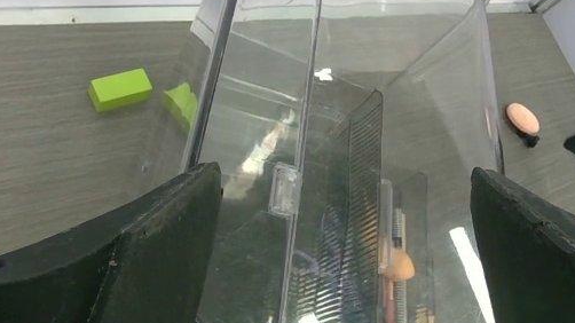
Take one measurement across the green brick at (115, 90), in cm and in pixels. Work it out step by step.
True size ≈ 5.4 cm
Endpoints: (91, 98), (149, 81)
Apparent size = √((149 - 91)² + (98 - 81)²) = 60 px
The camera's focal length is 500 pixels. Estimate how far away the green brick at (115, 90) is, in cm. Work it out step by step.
Depth = focal length × true size / apparent size = 500 × 5.4 / 60 = 45.0 cm
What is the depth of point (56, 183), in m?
0.425
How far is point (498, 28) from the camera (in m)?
0.898
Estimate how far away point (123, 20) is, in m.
0.529
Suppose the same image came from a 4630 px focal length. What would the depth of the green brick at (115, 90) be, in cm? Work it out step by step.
Depth = focal length × true size / apparent size = 4630 × 5.4 / 60 = 416.7 cm
